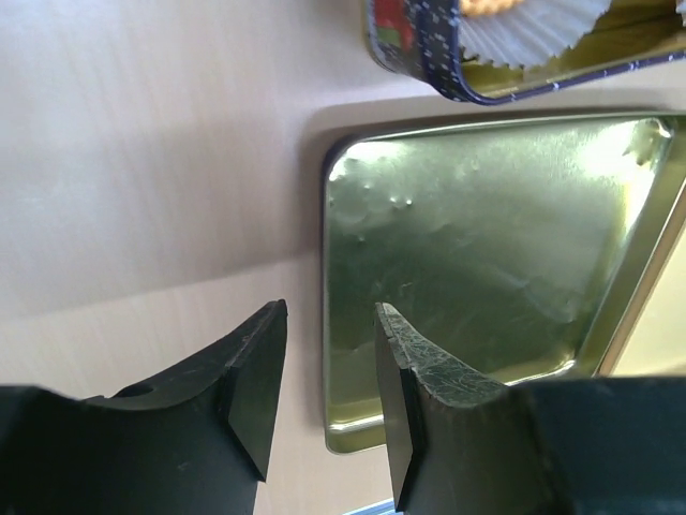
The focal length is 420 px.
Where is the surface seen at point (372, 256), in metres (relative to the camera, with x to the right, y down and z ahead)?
(0.011, -0.003, 0.178)

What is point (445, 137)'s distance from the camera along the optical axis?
158 mm

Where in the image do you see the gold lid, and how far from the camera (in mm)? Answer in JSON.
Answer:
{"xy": [482, 268], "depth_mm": 202}

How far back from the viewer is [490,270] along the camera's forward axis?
0.670ft

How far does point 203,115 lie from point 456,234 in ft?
0.372

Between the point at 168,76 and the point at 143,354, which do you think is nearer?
the point at 168,76

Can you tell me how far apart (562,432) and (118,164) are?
13.8 centimetres

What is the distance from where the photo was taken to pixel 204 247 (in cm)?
15.2

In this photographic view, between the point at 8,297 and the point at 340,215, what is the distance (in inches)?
4.65

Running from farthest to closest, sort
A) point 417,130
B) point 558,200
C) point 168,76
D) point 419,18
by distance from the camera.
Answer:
point 558,200
point 417,130
point 168,76
point 419,18

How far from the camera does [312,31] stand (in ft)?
0.412

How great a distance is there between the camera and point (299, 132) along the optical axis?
14.1 cm

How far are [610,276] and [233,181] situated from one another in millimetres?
214

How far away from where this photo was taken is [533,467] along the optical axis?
34 mm

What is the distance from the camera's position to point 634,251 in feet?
0.757

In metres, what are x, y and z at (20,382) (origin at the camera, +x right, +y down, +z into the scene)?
(-0.124, 0.045, 0.159)

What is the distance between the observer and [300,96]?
13.5cm

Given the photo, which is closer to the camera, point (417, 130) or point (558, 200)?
point (417, 130)
